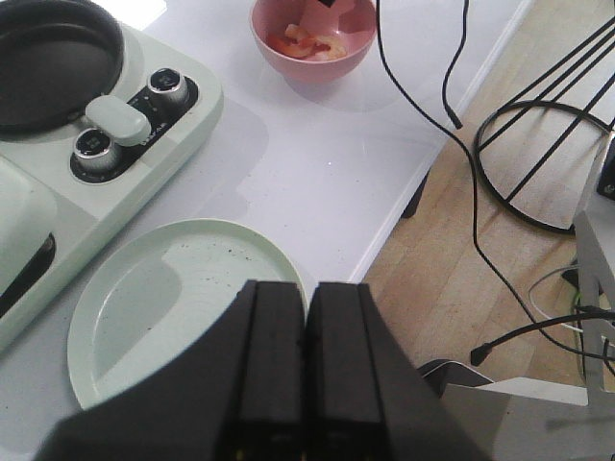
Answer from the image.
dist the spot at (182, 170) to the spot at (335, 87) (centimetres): 19.3
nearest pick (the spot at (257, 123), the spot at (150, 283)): spot at (150, 283)
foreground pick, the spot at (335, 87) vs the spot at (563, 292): spot at (335, 87)
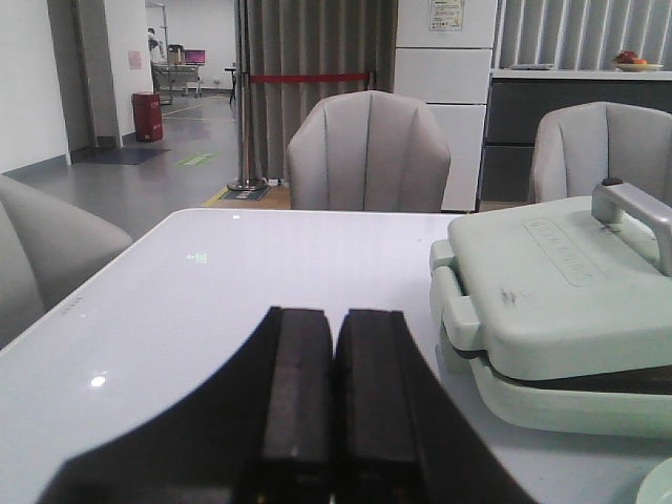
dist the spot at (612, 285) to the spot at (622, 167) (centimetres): 111.5
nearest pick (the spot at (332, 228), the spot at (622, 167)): spot at (332, 228)
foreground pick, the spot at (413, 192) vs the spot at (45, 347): spot at (45, 347)
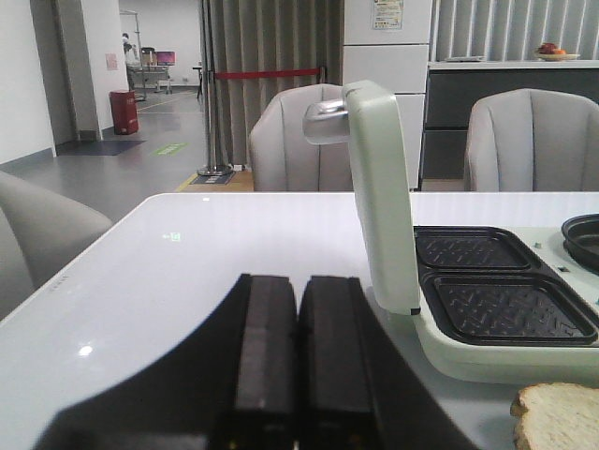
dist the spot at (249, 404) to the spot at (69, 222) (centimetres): 75.4
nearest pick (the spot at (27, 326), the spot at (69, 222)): spot at (27, 326)
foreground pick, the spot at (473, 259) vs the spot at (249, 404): spot at (249, 404)
